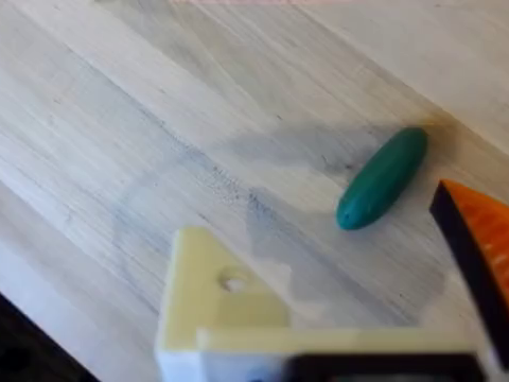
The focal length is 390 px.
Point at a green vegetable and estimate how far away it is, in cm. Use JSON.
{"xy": [383, 176], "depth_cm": 27.3}
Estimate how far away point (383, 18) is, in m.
0.32
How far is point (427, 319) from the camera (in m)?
0.30
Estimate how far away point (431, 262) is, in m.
0.30
